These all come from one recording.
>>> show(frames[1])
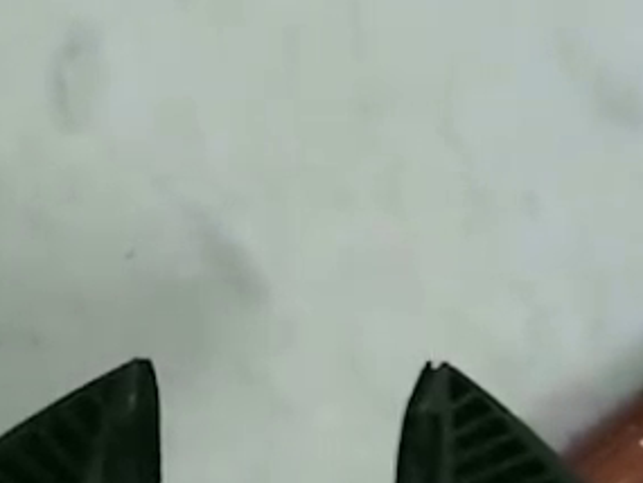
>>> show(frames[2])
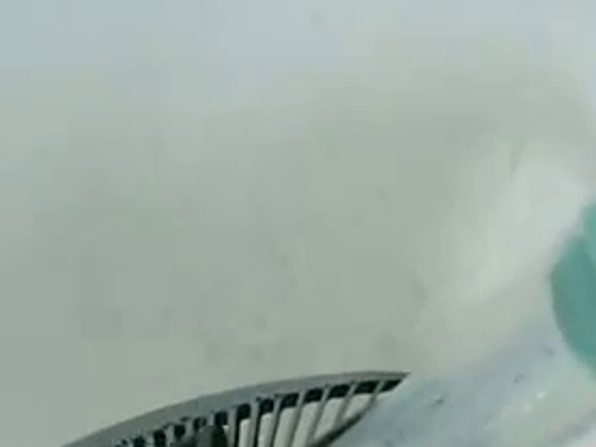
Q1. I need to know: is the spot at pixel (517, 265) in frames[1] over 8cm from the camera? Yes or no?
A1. Yes

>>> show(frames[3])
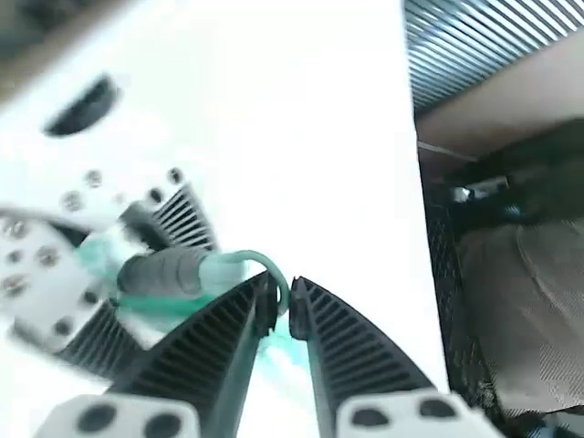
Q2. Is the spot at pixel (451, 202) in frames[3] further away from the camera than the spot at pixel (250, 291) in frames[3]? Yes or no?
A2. Yes

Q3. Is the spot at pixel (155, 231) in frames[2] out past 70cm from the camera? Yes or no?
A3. No

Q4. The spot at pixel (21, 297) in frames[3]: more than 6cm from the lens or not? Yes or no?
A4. Yes

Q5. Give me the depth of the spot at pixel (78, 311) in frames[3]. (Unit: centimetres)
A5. It's 15cm away.

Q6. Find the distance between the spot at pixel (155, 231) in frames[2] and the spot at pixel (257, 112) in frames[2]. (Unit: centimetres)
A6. They're about 6cm apart.

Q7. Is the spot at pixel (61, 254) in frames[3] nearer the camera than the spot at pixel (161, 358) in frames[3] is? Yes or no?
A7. No

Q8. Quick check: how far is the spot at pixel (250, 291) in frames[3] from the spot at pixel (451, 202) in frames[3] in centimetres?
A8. The distance is about 74cm.

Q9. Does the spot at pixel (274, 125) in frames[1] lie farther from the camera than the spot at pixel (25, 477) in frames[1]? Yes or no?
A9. Yes

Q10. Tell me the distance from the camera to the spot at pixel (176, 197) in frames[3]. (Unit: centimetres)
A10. It's roughly 19cm from the lens.

